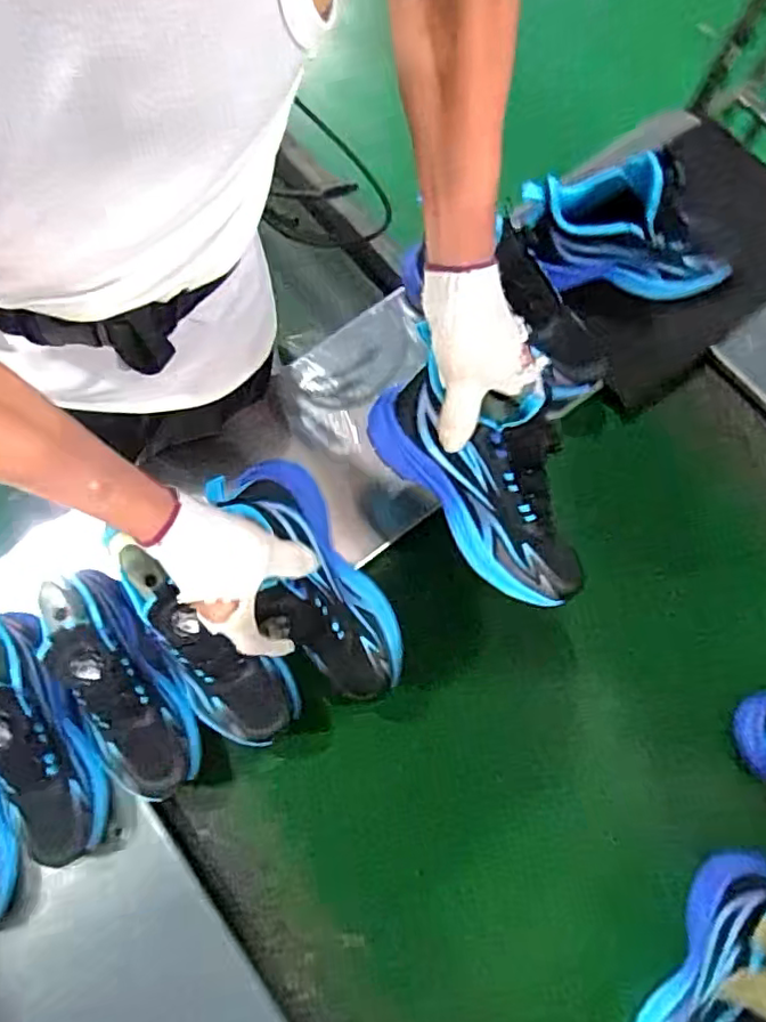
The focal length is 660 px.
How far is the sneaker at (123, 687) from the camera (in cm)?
59.2
